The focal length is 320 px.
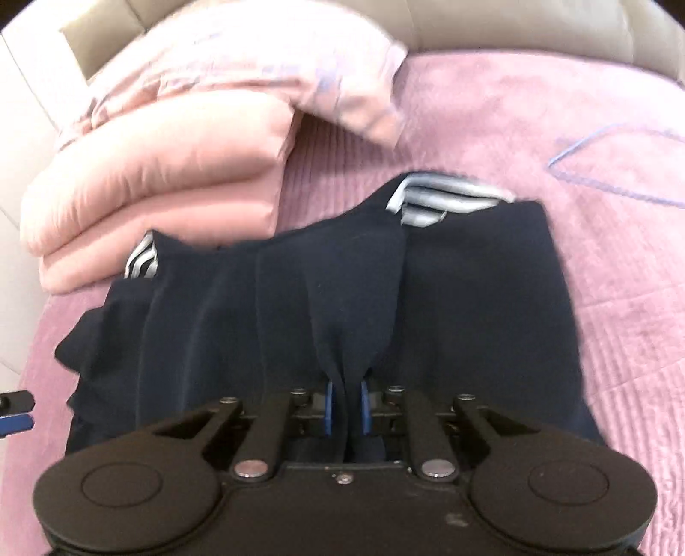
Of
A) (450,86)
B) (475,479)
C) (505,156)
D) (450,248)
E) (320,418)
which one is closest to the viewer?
(475,479)

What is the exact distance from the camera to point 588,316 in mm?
231

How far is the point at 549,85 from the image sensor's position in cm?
48.0

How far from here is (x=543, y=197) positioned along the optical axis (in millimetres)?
323

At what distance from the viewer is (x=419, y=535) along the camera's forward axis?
0.039m

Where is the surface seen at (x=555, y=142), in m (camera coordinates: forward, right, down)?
(0.375, 0.325, -0.242)

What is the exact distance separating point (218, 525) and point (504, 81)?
0.781 meters

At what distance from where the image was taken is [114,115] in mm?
297

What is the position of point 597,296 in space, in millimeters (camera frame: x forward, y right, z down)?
(236, 240, -1)

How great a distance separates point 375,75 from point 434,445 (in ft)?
1.517

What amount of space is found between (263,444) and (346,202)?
0.366 metres

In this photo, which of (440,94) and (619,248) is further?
(440,94)

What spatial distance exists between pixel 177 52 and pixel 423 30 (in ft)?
2.019

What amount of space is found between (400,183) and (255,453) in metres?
0.297

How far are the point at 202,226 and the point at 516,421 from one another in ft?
1.237

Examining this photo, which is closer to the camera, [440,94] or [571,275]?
[571,275]

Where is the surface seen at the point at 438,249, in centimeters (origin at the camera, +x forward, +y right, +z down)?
(22.6, 6.7, -3.5)

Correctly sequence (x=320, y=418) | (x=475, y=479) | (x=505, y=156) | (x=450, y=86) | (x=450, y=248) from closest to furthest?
(x=475, y=479) < (x=320, y=418) < (x=450, y=248) < (x=505, y=156) < (x=450, y=86)

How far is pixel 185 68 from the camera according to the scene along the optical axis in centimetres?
26.7

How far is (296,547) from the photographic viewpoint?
3.7 centimetres

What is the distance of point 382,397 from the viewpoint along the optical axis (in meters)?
0.104

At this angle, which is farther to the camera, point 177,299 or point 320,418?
point 177,299

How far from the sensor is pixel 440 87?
54.1cm
